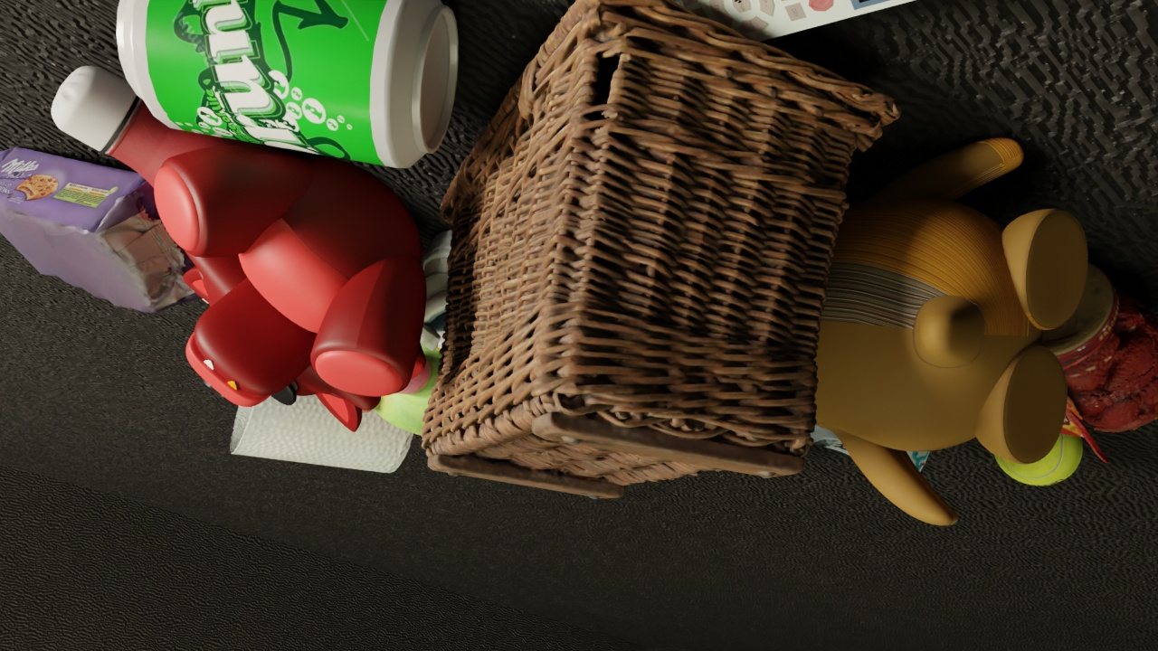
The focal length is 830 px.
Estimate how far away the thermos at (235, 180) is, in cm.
54.4
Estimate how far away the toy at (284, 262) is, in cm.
47.7
